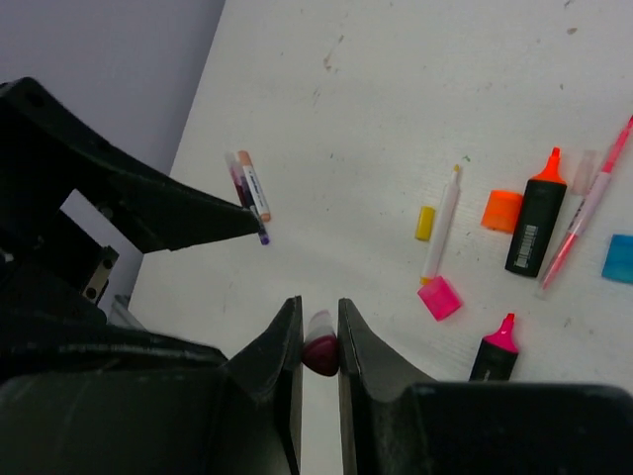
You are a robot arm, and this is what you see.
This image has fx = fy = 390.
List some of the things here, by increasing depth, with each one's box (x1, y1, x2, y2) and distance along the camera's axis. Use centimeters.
1. pink marker: [302, 310, 339, 376], 11.4 cm
2. pink cap: [302, 335, 339, 376], 11.4 cm
3. pink marker: [538, 117, 633, 294], 27.7 cm
4. clear pink cap: [572, 150, 596, 196], 28.7 cm
5. orange marker: [505, 147, 567, 277], 28.9 cm
6. pink marker: [469, 313, 519, 381], 29.1 cm
7. orange cap: [531, 147, 566, 185], 29.3 cm
8. orange cap: [481, 190, 522, 234], 31.1 cm
9. pink cap: [417, 276, 462, 321], 33.1 cm
10. yellow marker: [420, 165, 460, 284], 34.5 cm
11. yellow cap: [415, 206, 435, 240], 35.7 cm
12. orange cap: [237, 150, 253, 166], 54.8 cm

